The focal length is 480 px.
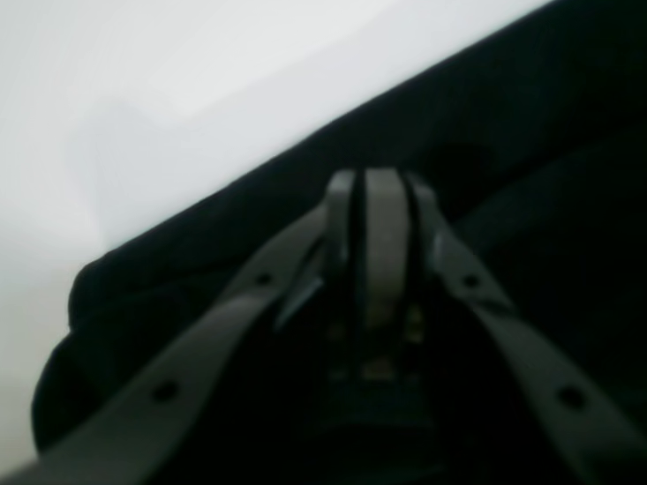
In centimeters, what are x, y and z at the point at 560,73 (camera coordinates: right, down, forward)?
(6.9, -4.9, 13.2)

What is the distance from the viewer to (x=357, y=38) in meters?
0.165

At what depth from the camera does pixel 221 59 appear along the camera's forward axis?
7.54 inches

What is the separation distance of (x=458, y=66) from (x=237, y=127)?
0.088 meters

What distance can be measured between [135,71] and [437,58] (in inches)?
5.25

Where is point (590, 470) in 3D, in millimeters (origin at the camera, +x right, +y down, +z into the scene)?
(29, 25, 50)

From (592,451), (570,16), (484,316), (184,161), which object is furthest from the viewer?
(184,161)

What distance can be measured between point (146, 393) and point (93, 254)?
190mm

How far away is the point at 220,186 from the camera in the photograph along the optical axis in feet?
0.635

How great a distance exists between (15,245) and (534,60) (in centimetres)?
26.2

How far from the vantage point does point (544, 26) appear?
137mm

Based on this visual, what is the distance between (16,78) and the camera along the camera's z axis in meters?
0.250

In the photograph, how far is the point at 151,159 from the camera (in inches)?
8.43

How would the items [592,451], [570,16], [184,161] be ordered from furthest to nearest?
[184,161]
[570,16]
[592,451]

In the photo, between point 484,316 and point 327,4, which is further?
point 327,4

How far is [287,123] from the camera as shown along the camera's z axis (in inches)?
7.10

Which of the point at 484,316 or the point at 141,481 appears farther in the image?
the point at 484,316

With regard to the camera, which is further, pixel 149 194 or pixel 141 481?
pixel 149 194

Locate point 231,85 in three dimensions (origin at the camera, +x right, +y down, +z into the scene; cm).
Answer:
(-3.5, -6.1, 19.1)

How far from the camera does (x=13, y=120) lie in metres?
0.254

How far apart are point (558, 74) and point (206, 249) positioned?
134 millimetres

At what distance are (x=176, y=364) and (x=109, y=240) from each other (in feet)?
0.585

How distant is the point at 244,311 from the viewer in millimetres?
82
